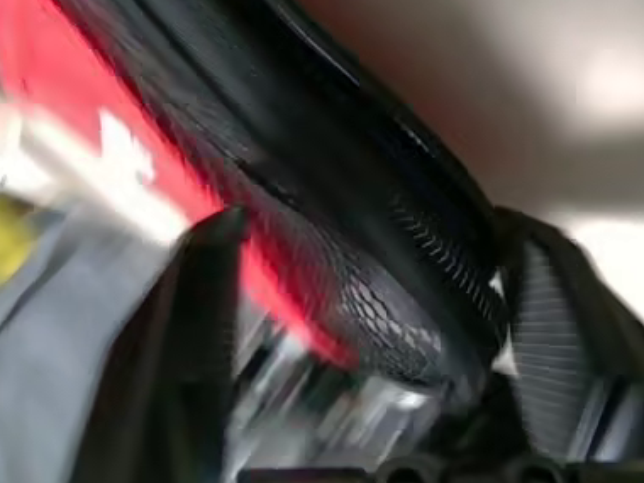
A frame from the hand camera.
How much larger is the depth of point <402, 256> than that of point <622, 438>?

4.1 cm

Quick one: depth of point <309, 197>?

13.4 cm

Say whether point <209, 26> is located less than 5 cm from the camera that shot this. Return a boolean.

False

